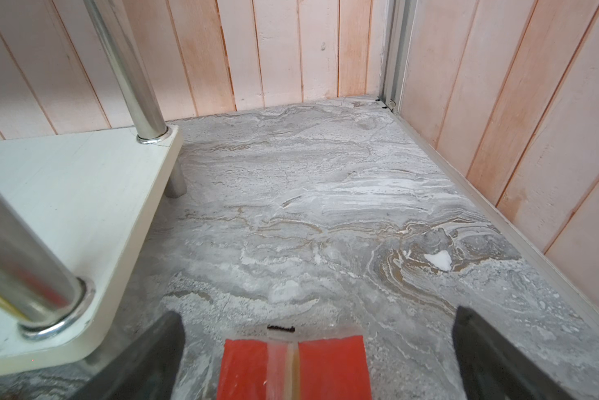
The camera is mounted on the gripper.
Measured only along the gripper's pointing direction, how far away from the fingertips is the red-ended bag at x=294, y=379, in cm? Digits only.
2.7
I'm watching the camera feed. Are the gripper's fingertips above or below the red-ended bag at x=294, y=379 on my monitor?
Above.
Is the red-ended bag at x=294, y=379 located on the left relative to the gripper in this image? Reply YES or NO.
YES.
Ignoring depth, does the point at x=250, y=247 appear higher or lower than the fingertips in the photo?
Higher.
